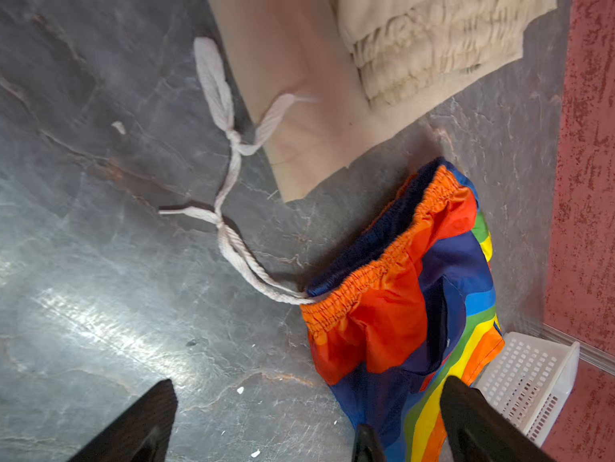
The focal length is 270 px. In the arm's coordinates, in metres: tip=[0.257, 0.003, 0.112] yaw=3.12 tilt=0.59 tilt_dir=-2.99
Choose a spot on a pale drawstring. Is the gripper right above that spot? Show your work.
Pale drawstring: pixel (210, 71)
Spot straight below the gripper: (214, 270)
Gap right in the picture ≈ 0.011 m
Gap up in the picture ≈ 0.107 m
Picture right, in the arm's axes = (cos(yaw), sin(yaw)) = (cos(3.12), sin(3.12)) = (-1.000, 0.022)
Picture up, in the arm's axes = (-sin(yaw), cos(yaw)) = (-0.022, -1.000)
Move = gap right × picture right + gap up × picture up = 0.011 × (-1.000, 0.022) + 0.107 × (-0.022, -1.000) = (-0.013, -0.107) m
New position = tip + move = (0.257, 0.003) + (-0.013, -0.107) = (0.244, -0.104) m
Distance to move = √((-0.013)² + (-0.107)²) = 0.108 m
Lined up (within 0.02 m)? 0.108 ≥ 0.02, so no
